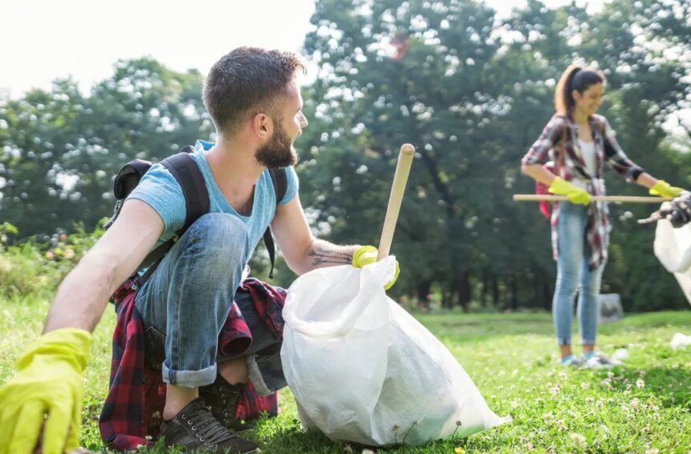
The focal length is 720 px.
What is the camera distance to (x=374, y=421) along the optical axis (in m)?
2.17

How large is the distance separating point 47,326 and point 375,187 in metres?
22.5

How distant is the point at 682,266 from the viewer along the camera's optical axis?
454 cm

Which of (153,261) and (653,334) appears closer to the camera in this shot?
(153,261)

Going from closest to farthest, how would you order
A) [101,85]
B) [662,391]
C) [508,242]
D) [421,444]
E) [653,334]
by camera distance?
[421,444]
[662,391]
[653,334]
[508,242]
[101,85]

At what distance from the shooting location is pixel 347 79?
81.7 feet

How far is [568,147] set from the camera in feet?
15.2

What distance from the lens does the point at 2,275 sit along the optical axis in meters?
6.54

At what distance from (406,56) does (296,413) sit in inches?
865

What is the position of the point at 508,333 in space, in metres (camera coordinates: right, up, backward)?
(2.47, -1.61, -10.87)

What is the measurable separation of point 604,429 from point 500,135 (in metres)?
22.0

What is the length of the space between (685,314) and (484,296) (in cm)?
1657

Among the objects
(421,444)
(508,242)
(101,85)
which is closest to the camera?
(421,444)

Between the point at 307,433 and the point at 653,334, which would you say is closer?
the point at 307,433

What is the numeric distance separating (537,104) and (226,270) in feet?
71.5

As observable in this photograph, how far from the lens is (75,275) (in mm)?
1721

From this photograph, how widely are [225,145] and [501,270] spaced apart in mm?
21673

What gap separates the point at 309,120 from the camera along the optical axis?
24.0 meters

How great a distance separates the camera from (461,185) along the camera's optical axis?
2309 cm

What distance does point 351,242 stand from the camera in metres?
22.4

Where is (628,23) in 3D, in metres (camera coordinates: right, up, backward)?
(8.45, 6.08, -21.58)

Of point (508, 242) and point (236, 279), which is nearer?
point (236, 279)

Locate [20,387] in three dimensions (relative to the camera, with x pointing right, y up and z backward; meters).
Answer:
(-0.64, -0.32, -1.41)
